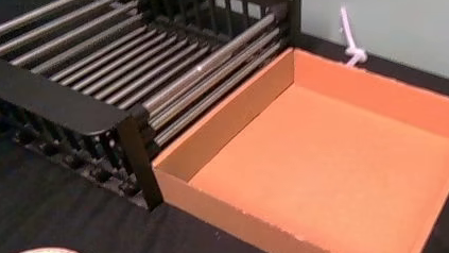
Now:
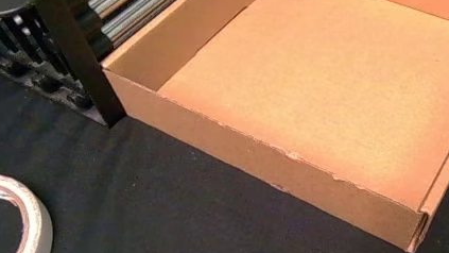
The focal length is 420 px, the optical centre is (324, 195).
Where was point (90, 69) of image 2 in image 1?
[144, 168]
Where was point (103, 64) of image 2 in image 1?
[153, 163]
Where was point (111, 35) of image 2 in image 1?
[160, 141]
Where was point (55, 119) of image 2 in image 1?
[106, 204]
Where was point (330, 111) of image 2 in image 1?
[327, 200]
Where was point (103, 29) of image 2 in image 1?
[155, 138]
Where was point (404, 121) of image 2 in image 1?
[385, 209]
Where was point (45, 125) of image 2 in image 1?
[97, 208]
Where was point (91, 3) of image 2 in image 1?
[149, 120]
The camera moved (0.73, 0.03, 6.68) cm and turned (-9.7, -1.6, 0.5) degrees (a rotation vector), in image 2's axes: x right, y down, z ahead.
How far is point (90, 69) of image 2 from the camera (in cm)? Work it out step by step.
Match in image 1: (144, 168)
Lens distortion: small
Without the rotation = (144, 168) rotated by (9.7, 1.6, -0.5) degrees = (153, 97)
Parallax in x = 153 − 90 = 63 px
Pixels from centre = 153 − 324 = -171 px
Depth = (focal length × move right − pixels from centre × move ahead) / parallax = (420 × 0.73 − (-171) × 6.68) / 63 = (306.6 − (-1142.28)) / 63 = 1448.88 / 63 = 23.0 cm
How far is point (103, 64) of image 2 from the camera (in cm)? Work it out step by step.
Match in image 1: (153, 163)
Lens distortion: small
Without the rotation = (153, 163) rotated by (9.7, 1.6, -0.5) degrees = (161, 92)
Parallax in x = 161 − 103 = 58 px
Pixels from centre = 161 − 324 = -163 px
Depth = (focal length × move right − pixels from centre × move ahead) / parallax = (420 × 0.73 − (-163) × 6.68) / 58 = (306.6 − (-1088.84)) / 58 = 1395.44 / 58 = 24.1 cm
